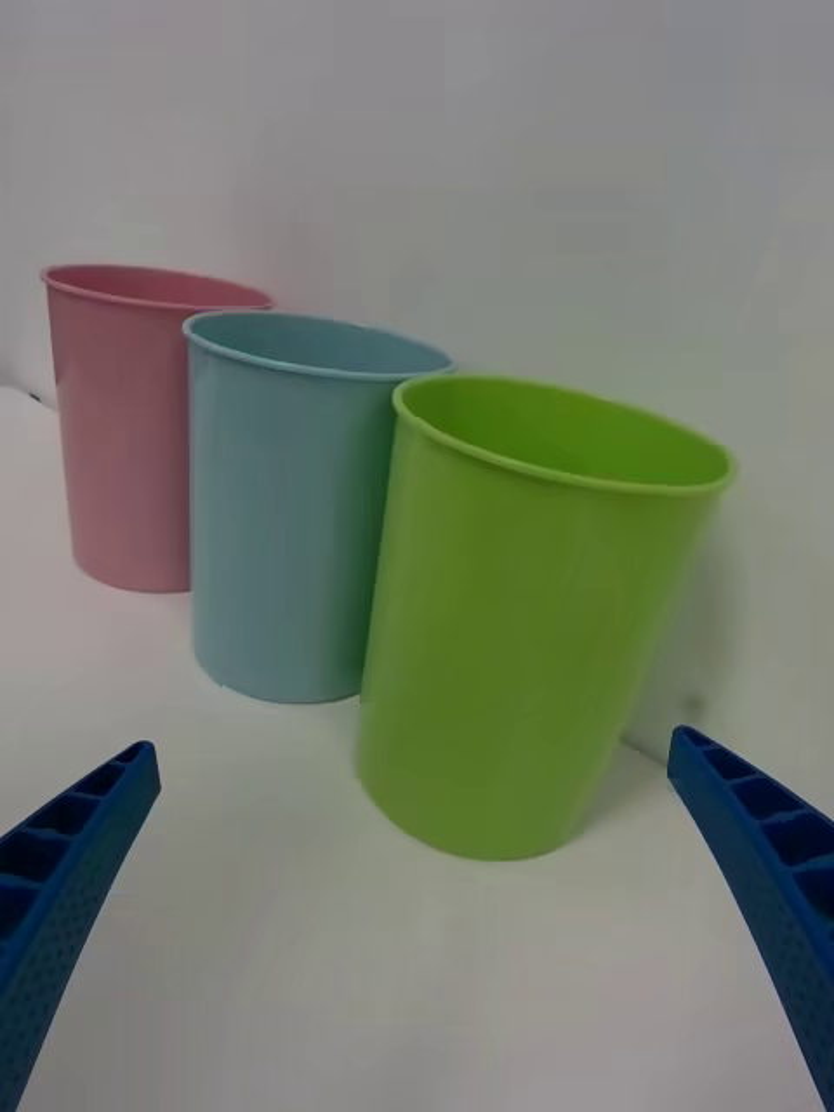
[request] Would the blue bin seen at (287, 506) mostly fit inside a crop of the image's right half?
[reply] no
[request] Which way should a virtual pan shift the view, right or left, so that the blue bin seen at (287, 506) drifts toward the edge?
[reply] right
